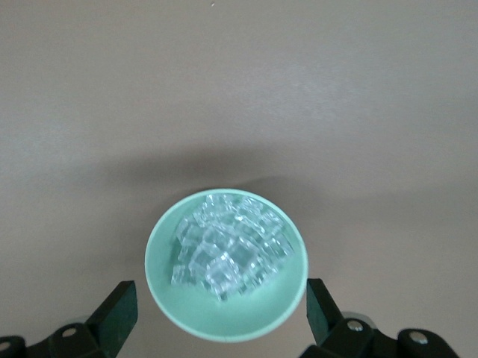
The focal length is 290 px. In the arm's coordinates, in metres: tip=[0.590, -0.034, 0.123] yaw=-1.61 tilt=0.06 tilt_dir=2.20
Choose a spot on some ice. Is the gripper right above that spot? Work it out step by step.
Ice: pixel (228, 250)
Spot straight below the gripper: (232, 231)
Error right in the picture ≈ -0.004 m
Error up in the picture ≈ -0.019 m
Picture right, in the arm's axes = (cos(yaw), sin(yaw)) = (cos(-1.61), sin(-1.61)) = (-0.039, -0.999)
Picture up, in the arm's axes = (-sin(yaw), cos(yaw)) = (0.999, -0.039)
Move = error right · picture right + error up · picture up = -0.004 · (-0.039, -0.999) + (-0.019) · (0.999, -0.039) = (-0.019, 0.005) m
Target = tip + move = (0.590, -0.034) + (-0.019, 0.005) = (0.571, -0.029) m
Length of the move = √((-0.019)² + 0.005²) = 0.01965 m
Lined up (within 0.02 m)? 0.01965 < 0.02, so yes
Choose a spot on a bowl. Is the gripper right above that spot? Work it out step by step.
Bowl: pixel (225, 327)
Spot straight below the gripper: (232, 231)
Error right in the picture ≈ -0.007 m
Error up in the picture ≈ -0.085 m
Picture right, in the arm's axes = (cos(yaw), sin(yaw)) = (cos(-1.61), sin(-1.61)) = (-0.039, -0.999)
Picture up, in the arm's axes = (-sin(yaw), cos(yaw)) = (0.999, -0.039)
Move = error right · picture right + error up · picture up = -0.007 · (-0.039, -0.999) + (-0.085) · (0.999, -0.039) = (-0.085, 0.010) m
Target = tip + move = (0.590, -0.034) + (-0.085, 0.010) = (0.505, -0.024) m
Length of the move = √((-0.085)² + 0.010²) = 0.086 m
Lined up (within 0.02 m)? 0.086 ≥ 0.02, so no
